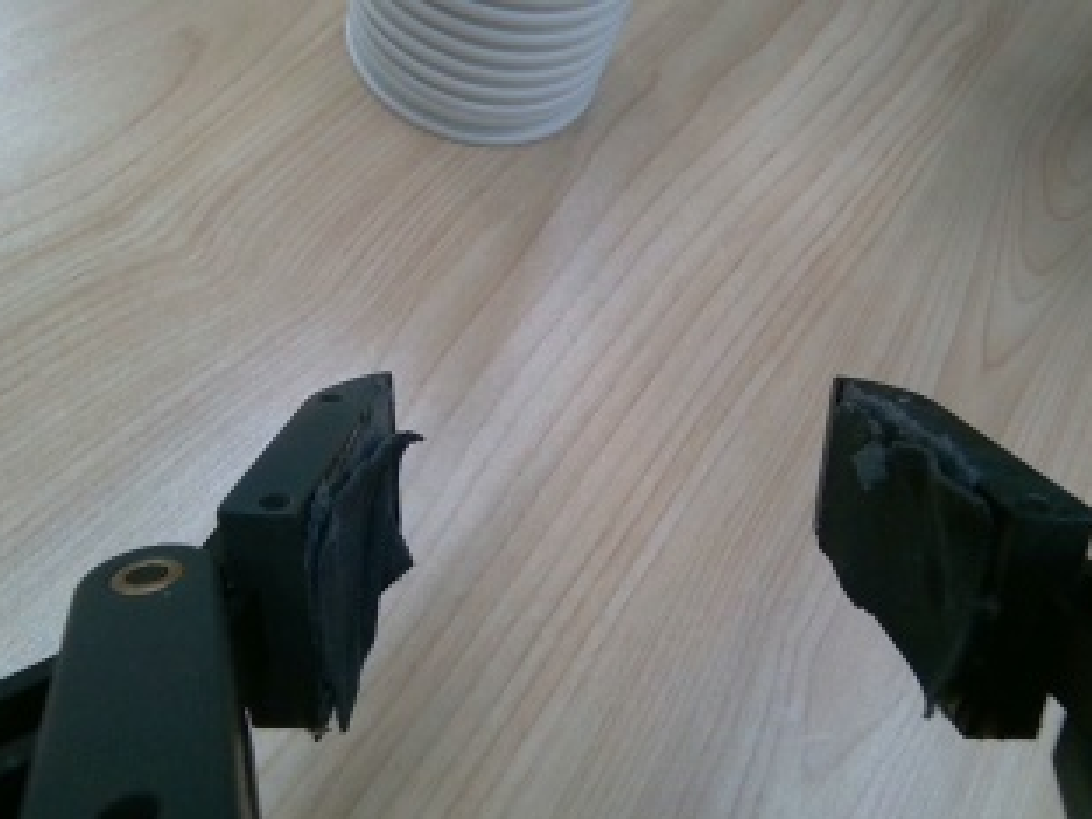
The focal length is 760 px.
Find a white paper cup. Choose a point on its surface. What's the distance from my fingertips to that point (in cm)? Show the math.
Where the fingertips would meet: at (603, 433), depth ≈ 11.2 cm
White paper cup: at (488, 68), depth ≈ 18.2 cm
Ahead = object depth − fingertip depth = 18.2 − 11.2 = 7.0 cm
Right of the fingertips ≈ -2.1 cm
Down from the fingertips ≈ -8.7 cm
Total distance = √(ahead² + right² + down²) = √(7.0² + (-2.1)² + (-8.7)²) = 11.4 cm
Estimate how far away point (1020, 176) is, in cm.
25.2
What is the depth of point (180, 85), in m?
0.189
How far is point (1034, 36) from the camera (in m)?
0.289
